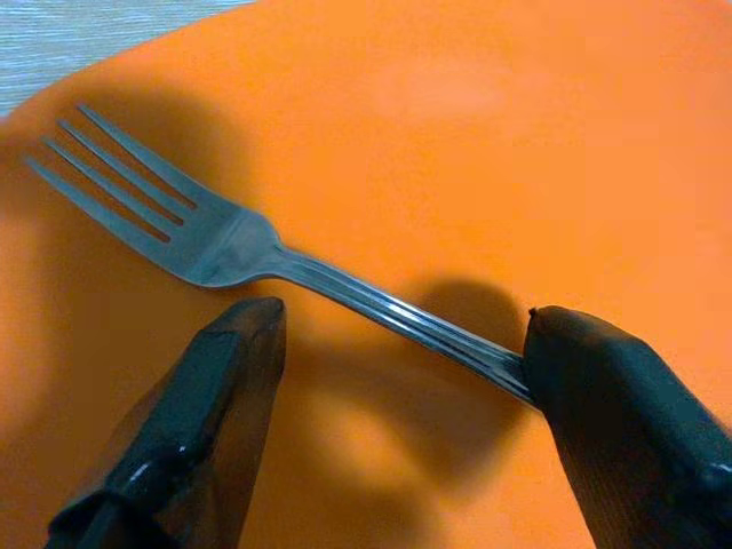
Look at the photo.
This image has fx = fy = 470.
estimated depth of the spot at (578, 340) (cm) = 8.1
the spot at (280, 231) camera depth (cm) = 11.7
est. distance the spot at (280, 231) to the spot at (628, 291) (cm) = 8.9
the spot at (517, 217) z-depth (cm) = 12.2
